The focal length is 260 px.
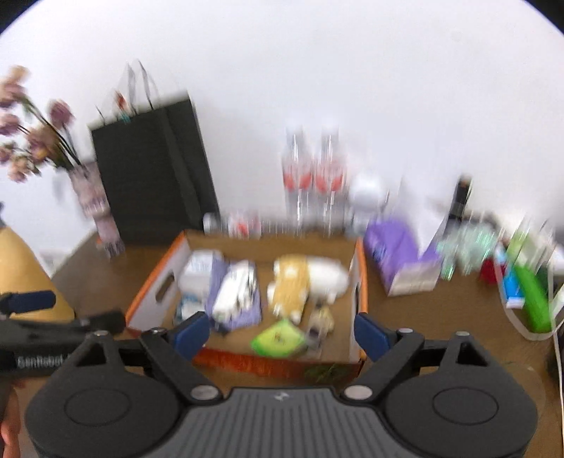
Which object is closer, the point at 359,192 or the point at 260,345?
the point at 260,345

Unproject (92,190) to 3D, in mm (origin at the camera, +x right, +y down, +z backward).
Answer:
(-489, -161, -524)

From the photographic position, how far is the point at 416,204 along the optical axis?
35.9 cm

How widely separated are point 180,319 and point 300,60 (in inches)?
19.95

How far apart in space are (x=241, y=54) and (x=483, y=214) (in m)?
0.639

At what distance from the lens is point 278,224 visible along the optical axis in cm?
52.9

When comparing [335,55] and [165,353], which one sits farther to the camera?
[335,55]

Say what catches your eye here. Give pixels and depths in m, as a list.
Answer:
- purple cloth [252, 310]: 0.406 m
- yellow-and-white plush toy [303, 278]: 0.399 m
- cardboard box [359, 282]: 0.371 m
- green packet [277, 340]: 0.347 m
- pale pack [197, 273]: 0.435 m

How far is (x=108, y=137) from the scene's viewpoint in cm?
43.7

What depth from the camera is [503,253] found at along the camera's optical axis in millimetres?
403

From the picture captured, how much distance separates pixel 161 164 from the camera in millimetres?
452

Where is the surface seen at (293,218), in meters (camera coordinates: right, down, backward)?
(0.020, -0.077, -0.580)

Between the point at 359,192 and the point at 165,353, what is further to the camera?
the point at 359,192

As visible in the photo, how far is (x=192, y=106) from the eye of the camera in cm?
47.3

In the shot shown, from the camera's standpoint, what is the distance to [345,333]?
1.211 ft

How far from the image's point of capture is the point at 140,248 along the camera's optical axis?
23.39 inches

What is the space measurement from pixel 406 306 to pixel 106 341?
1.378 feet

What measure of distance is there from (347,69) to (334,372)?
494 mm
